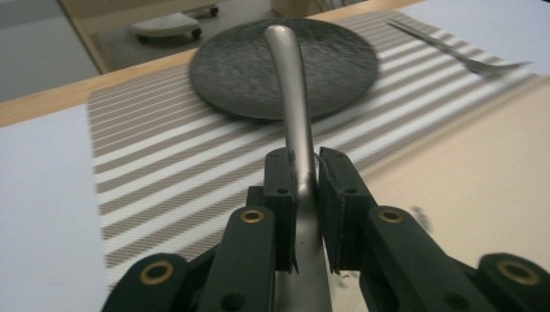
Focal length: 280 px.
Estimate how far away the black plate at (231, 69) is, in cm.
29.7
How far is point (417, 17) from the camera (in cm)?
42.0
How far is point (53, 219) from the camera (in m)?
0.211
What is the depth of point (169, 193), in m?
0.222
